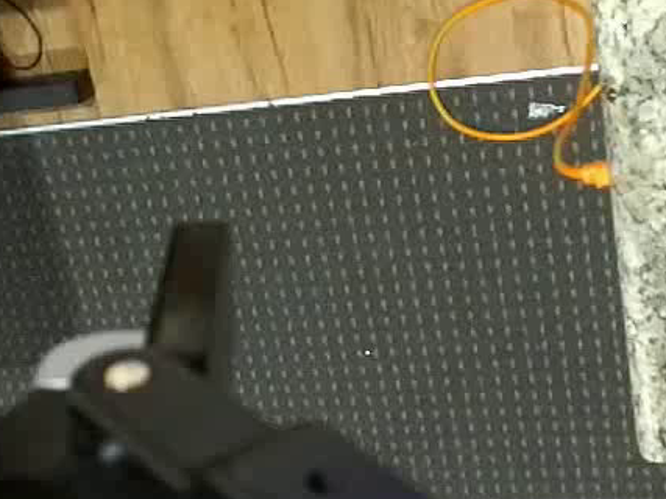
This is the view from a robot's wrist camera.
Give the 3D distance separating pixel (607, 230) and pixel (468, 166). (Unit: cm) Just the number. 21.1
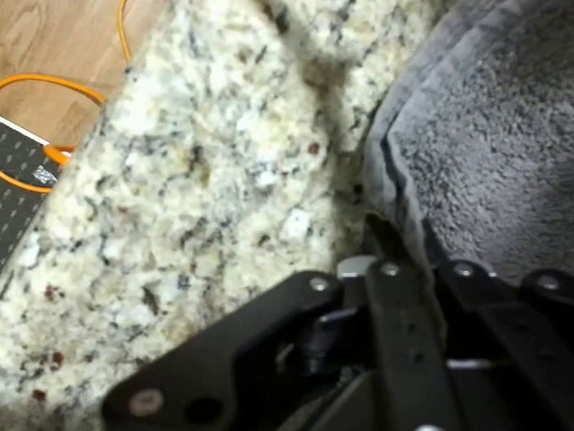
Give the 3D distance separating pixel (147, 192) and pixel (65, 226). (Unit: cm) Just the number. 2.5
